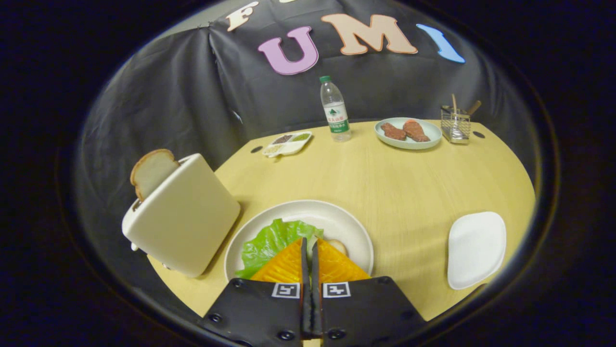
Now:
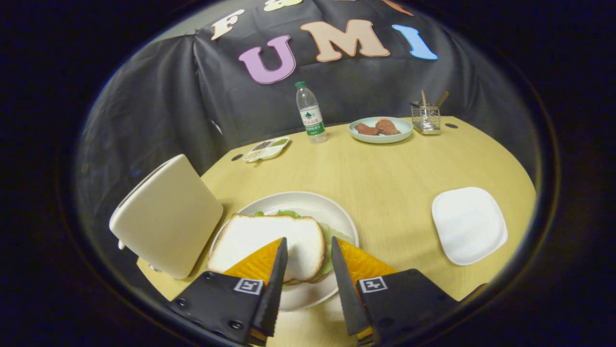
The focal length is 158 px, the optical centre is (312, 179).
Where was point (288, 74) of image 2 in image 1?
[310, 66]
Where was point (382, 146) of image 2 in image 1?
[409, 152]
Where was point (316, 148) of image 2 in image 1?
[340, 147]
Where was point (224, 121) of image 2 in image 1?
[245, 110]
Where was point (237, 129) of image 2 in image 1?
[258, 119]
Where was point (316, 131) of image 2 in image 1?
[341, 129]
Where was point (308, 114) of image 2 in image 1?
[332, 111]
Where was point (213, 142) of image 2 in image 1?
[233, 131]
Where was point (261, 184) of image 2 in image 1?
[280, 183]
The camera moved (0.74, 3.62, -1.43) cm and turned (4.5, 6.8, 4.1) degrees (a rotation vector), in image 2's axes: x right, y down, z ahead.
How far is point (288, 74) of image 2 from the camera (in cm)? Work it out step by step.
Match in image 1: (310, 66)
Lens distortion: too large to triangulate
Depth by eye ≈ 64.1 cm
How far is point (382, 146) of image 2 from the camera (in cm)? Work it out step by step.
Match in image 1: (409, 152)
Lens distortion: too large to triangulate
Depth by eye ≈ 40.2 cm
